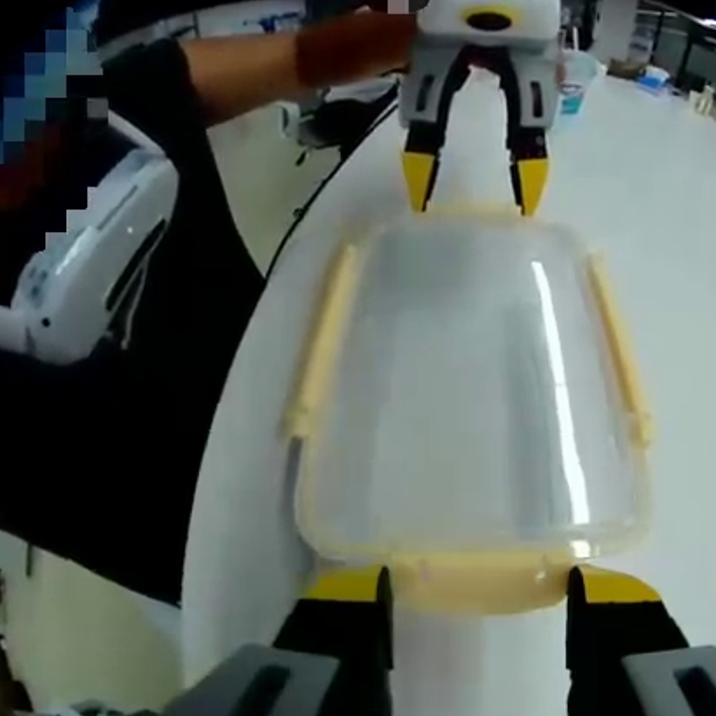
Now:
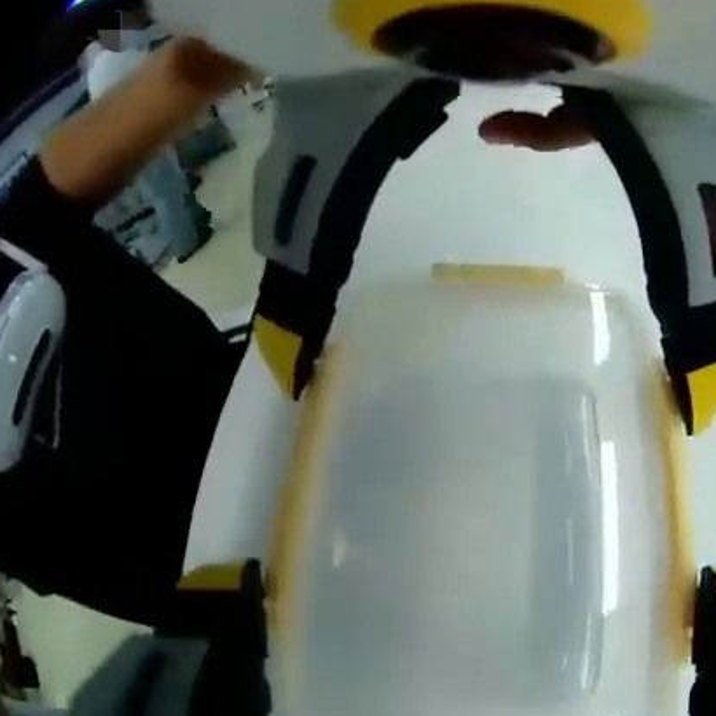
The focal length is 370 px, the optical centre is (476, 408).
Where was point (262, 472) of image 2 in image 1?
[282, 366]
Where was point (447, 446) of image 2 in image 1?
[438, 330]
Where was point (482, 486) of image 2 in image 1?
[468, 355]
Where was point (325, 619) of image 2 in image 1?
[341, 472]
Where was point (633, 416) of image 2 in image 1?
[582, 307]
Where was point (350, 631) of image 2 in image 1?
[363, 479]
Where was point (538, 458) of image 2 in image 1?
[510, 334]
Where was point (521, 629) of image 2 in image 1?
[510, 460]
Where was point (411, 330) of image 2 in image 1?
[403, 258]
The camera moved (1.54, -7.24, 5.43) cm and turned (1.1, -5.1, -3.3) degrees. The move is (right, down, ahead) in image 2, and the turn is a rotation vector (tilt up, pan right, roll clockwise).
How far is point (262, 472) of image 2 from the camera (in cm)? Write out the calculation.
In image 1: (282, 366)
Lens distortion: too large to triangulate
Depth ≈ 19.8 cm
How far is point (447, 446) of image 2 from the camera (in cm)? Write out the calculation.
In image 1: (438, 330)
Lens distortion: small
With the camera's turn undone = (438, 330) rotated by (-1.1, 5.1, 3.3) degrees = (475, 337)
Disparity in y = 337 − 446 = -109 px
Pixels from centre = 337 − 408 = -71 px
Depth = (focal length × move down − pixels from centre × move ahead) ÷ disparity = (370 × (-7.24) − (-71) × 5.43) ÷ (-109) = (-2678.8 − (-385.53)) ÷ (-109) = -2293.27 ÷ (-109) = 21.0 cm
